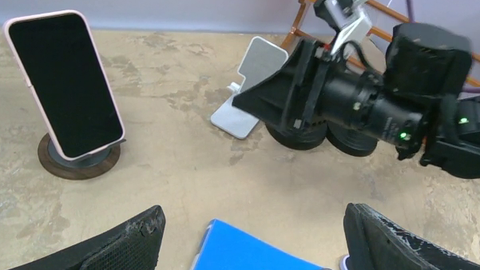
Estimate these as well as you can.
[request] Once the picture is given a quarter turn to the right, is the phone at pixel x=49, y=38 positioned higher or lower than the blue folder?
[reply] higher
[request] Before grasping, the arm should get the phone into the image centre. Should the camera yaw left or right?
[reply] left
